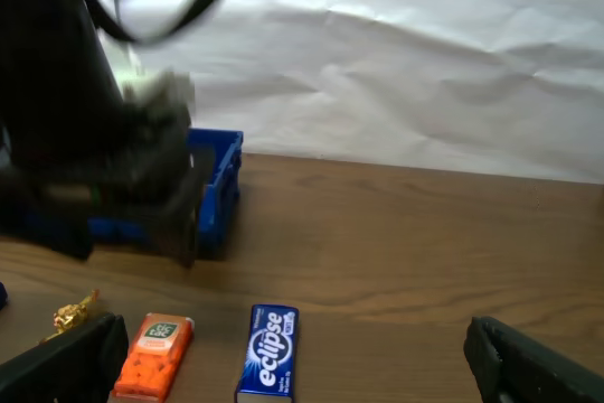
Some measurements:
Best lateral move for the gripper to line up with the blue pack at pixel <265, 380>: left.
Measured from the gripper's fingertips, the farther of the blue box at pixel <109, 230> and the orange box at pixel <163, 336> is the blue box.
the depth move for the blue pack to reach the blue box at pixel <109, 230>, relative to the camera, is farther
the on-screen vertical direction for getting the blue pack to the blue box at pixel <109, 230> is up
